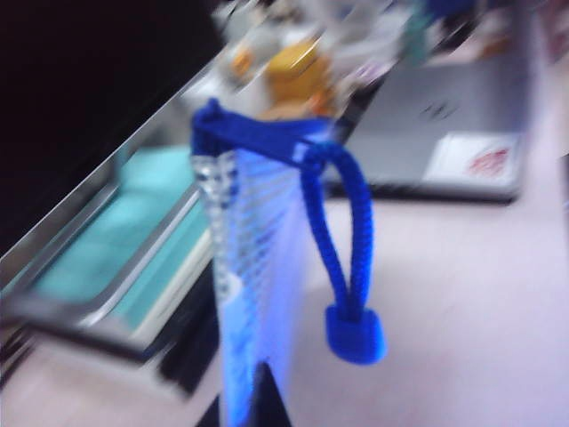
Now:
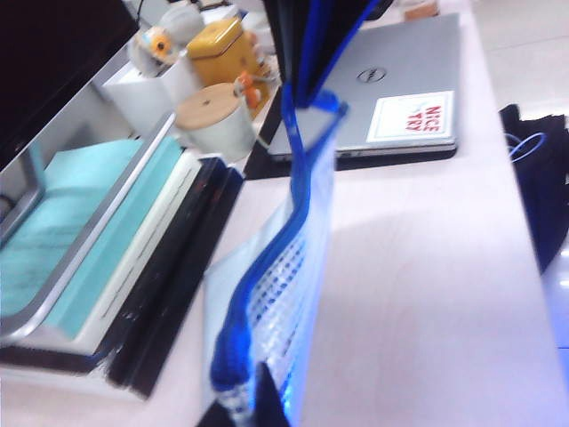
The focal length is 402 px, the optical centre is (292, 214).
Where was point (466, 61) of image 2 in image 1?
[535, 109]
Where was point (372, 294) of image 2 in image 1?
[414, 331]
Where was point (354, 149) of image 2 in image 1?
[413, 182]
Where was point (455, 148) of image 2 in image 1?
[513, 197]
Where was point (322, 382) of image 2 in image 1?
[356, 409]
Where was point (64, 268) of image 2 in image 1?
[134, 264]
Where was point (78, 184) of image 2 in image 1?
[151, 187]
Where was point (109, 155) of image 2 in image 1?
[181, 163]
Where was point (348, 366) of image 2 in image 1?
[383, 399]
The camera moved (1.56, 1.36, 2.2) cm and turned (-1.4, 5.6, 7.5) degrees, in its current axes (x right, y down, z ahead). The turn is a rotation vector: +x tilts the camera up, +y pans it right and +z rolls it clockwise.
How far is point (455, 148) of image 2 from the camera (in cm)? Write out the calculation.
Same point in image 1: (513, 197)
Lens distortion: small
Corrected for the turn = (513, 197) rotated by (1.4, -5.6, -7.5) degrees = (460, 163)
Parallax in y = 163 - 148 = 15 px
Pixels from centre = 163 - 214 = -51 px
Depth = (focal length · move down - pixels from centre · move ahead) / parallax = (402 · 1.36 - (-51) · 2.2) / 15 = (546.72 - (-112.2)) / 15 = 658.92 / 15 = 43.9 cm
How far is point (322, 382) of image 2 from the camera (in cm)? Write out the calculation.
Same point in image 1: (356, 409)
Lens distortion: small
Corrected for the turn = (356, 409) rotated by (1.4, -5.6, -7.5) degrees = (339, 387)
Parallax in x = 339 - 322 = 17 px
Pixels from centre = 339 - 292 = 47 px
Depth = (focal length · move right - pixels from centre · move ahead) / parallax = (402 · 1.56 - 47 · 2.2) / 17 = (627.12 - 103.4) / 17 = 523.72 / 17 = 30.8 cm
